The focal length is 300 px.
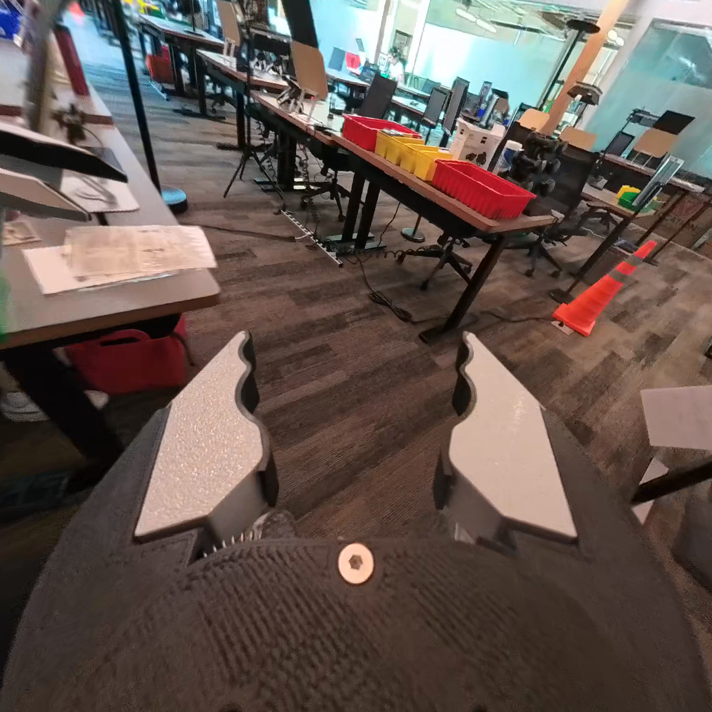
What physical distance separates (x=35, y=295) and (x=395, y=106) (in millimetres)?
4976

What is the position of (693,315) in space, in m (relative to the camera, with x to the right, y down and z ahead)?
(3.570, -0.425, 3.159)

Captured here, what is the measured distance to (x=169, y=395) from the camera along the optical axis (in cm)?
124.4

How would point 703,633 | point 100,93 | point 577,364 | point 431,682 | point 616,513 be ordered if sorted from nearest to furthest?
point 431,682
point 616,513
point 703,633
point 577,364
point 100,93

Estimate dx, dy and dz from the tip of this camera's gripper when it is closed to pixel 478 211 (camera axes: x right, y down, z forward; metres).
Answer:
(0.542, -0.621, 1.165)

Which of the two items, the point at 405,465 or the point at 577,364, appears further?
the point at 577,364

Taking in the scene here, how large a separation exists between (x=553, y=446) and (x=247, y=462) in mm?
76

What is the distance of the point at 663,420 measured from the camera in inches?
59.10

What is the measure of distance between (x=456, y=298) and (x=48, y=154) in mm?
2338

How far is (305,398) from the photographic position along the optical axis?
4.527 feet

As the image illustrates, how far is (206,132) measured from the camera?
12.364ft

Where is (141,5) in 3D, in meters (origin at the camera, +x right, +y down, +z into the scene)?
(-3.133, -5.121, 4.363)

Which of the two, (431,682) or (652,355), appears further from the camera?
(652,355)

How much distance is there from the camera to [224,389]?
3.65 inches

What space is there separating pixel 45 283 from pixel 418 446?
129.0cm

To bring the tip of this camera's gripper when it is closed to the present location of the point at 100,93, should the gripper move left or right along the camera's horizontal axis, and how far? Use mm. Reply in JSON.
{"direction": "left", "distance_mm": 3324}

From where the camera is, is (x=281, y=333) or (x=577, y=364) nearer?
(x=281, y=333)

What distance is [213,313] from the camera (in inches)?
63.91

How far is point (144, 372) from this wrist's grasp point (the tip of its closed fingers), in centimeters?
130.2

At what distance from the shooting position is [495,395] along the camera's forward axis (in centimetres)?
9.1

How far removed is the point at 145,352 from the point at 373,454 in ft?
3.184

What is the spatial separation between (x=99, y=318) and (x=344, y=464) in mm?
928

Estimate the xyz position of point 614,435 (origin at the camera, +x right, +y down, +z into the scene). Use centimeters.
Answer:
(143.8, 44.5, 166.3)

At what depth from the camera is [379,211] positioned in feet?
10.466

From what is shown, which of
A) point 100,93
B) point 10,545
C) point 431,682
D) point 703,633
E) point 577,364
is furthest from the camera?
point 100,93

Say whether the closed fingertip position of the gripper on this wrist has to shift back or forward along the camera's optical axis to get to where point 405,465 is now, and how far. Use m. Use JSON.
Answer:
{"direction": "forward", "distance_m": 1.109}

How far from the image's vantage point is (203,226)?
2.214 meters
